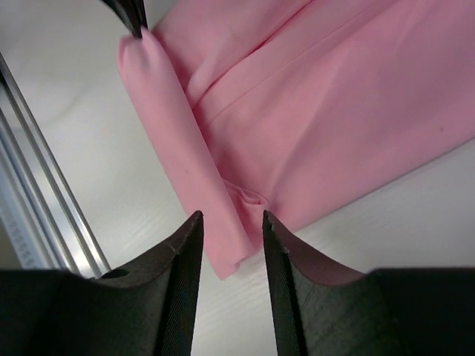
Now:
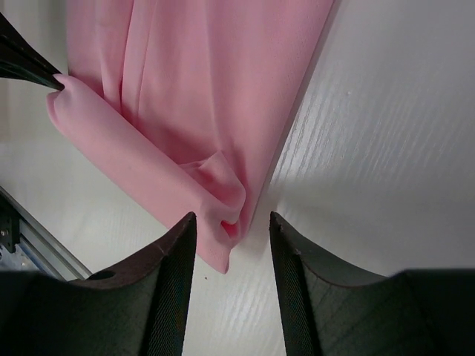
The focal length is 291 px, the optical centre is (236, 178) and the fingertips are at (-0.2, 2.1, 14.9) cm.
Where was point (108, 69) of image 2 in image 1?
[212, 73]
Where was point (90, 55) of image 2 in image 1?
[194, 39]
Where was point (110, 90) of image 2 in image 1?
[201, 89]
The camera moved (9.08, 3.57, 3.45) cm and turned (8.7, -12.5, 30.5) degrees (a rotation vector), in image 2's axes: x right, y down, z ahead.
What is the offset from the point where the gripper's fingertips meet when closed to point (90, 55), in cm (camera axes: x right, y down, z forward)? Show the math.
Same point in image 1: (194, 39)
Lens distortion: small
With the camera's turn undone = (194, 39) rotated by (-8.7, 12.5, -30.5) degrees = (207, 112)
Shift in x = 207 - 90 = 117 px
Pixels from centre = 207 - 236 = -29 px
Depth = (focal length * move right - pixels from centre * move ahead) / shift = (291 * 9.08 - (-29) * 3.45) / 117 = (2642.28 - (-100.05)) / 117 = 2742.33 / 117 = 23.4 cm
Right of the camera ≈ -11.8 cm
Down from the camera ≈ -10.1 cm
Offset = (right, down, depth) - fingertips = (-11.8, -10.1, 23.4) - (-0.2, 2.1, 14.9) = (-11.6, -12.2, 8.5) cm
Would the fingertips close on that exact spot? no
